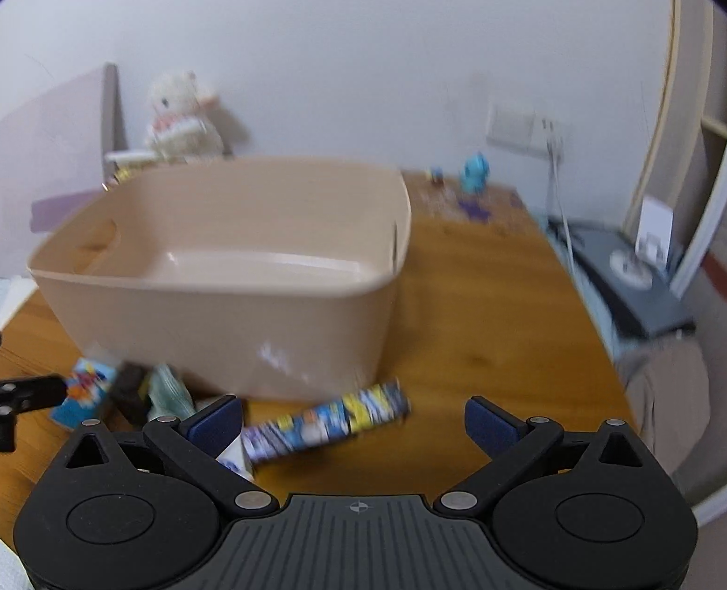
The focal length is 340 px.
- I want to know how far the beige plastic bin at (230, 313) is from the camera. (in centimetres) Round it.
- 17 centimetres
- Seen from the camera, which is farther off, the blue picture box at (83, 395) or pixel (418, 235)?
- Pixel (418, 235)
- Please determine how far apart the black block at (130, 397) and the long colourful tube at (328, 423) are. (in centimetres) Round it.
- 14 centimetres
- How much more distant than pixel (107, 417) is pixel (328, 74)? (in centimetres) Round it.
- 33 centimetres
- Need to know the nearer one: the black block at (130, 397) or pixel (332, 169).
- The black block at (130, 397)
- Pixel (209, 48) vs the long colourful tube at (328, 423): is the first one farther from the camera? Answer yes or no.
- Yes
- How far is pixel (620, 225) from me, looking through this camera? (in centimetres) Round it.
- 65 centimetres
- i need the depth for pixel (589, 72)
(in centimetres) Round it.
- 46 centimetres
